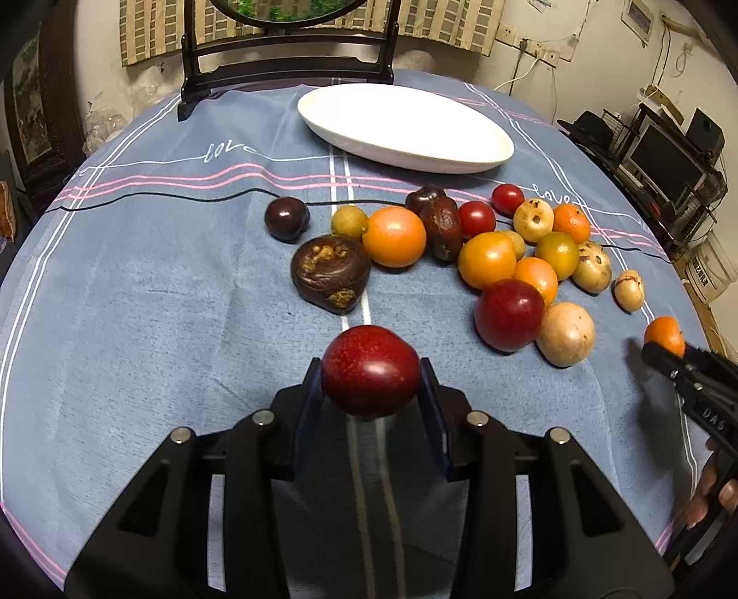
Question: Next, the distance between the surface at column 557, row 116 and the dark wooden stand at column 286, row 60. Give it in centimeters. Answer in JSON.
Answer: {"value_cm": 130.2}

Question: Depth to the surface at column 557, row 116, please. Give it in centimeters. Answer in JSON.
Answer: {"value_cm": 94.5}

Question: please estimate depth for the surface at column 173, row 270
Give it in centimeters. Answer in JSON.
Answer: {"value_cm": 15.0}

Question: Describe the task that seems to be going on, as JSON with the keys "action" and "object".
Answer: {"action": "grasping", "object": "dark red round fruit"}

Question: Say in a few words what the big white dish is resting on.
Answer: The blue tablecloth

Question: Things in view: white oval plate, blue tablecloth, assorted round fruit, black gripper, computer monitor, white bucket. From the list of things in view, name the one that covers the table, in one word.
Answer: Tablecloth

